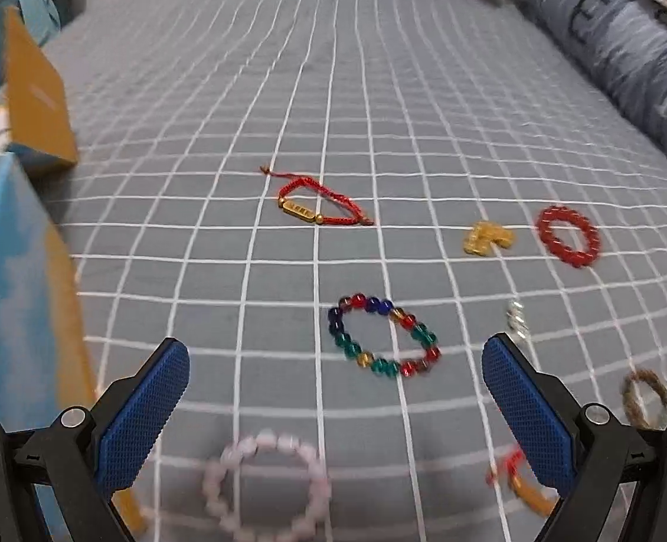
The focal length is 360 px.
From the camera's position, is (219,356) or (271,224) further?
(271,224)

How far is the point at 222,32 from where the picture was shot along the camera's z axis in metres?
0.63

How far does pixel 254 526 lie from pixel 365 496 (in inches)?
2.47

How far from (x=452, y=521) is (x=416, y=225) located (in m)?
0.22

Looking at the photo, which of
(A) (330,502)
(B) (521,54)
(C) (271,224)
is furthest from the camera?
(B) (521,54)

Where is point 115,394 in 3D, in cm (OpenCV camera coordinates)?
(-5.5, 3.2, 7.6)

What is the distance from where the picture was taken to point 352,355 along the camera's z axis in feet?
0.72

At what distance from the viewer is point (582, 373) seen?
211 mm

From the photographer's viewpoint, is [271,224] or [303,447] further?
[271,224]

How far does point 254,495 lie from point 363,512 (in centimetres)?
5.9

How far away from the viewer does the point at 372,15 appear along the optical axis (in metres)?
0.69

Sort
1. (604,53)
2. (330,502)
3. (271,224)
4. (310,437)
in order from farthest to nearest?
(604,53) > (271,224) > (310,437) > (330,502)

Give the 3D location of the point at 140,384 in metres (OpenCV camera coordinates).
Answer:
(-0.050, 0.031, 0.083)

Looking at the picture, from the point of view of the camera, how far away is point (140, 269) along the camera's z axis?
251 mm

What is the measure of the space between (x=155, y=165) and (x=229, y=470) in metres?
0.30

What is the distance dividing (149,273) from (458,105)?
445 mm

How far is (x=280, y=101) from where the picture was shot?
43.1cm

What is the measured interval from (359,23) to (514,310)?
28.09 inches

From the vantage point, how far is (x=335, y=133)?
0.38m

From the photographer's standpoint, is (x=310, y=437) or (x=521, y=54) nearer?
(x=310, y=437)

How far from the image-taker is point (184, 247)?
0.27 meters

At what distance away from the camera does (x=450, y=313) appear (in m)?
0.24

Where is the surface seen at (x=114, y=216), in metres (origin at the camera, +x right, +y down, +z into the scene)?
(-0.198, -0.045, 0.283)
